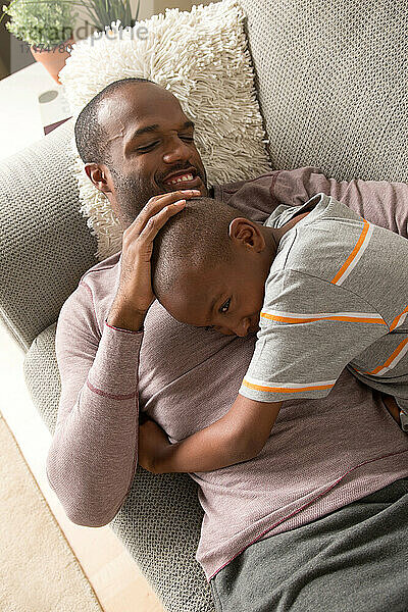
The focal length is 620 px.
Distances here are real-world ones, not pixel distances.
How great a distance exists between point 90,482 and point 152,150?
23.8 inches

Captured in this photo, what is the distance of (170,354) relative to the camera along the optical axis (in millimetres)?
1114

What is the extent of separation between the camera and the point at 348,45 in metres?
1.18

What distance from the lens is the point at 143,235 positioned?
3.14ft

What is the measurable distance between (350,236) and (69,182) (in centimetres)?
69

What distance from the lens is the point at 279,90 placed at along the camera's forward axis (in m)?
1.32

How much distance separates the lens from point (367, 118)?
1.20 meters

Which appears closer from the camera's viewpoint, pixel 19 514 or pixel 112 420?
pixel 112 420

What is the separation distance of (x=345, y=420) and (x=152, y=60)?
0.83 metres

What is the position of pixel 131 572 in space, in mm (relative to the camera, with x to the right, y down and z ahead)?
(-178, 652, 1528)

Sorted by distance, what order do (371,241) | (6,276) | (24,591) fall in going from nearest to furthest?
(371,241) < (6,276) < (24,591)

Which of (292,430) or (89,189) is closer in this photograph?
(292,430)

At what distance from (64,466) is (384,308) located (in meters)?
0.58

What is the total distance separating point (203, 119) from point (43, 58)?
2.40ft

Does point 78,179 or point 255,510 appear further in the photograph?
point 78,179

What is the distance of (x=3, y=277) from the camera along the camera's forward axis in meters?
1.28

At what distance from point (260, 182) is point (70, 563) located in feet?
3.42

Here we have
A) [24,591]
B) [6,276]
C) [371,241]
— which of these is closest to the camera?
[371,241]

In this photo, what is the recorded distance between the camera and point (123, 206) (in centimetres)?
122

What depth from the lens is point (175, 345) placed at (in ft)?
3.66

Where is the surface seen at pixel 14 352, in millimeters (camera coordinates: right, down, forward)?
(-610, 150, 2016)

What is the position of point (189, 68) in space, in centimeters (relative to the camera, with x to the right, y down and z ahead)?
(-3, -49, 130)

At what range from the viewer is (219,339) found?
1103 millimetres
